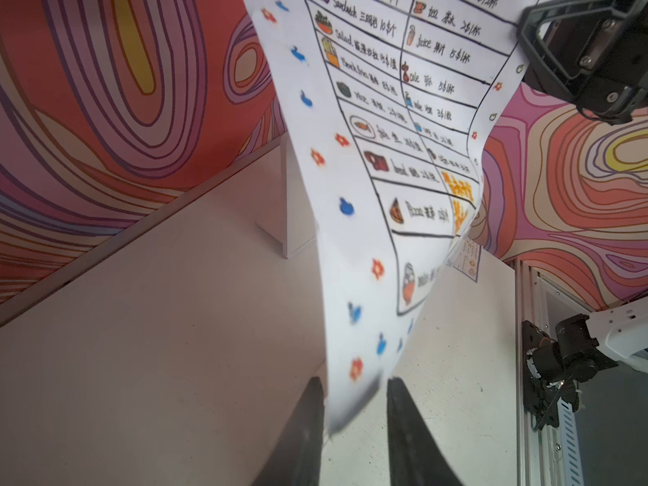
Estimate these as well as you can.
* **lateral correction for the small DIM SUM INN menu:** Right: 3 cm.
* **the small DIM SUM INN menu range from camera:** 18 cm.
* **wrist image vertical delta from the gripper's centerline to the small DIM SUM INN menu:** Up: 10 cm.
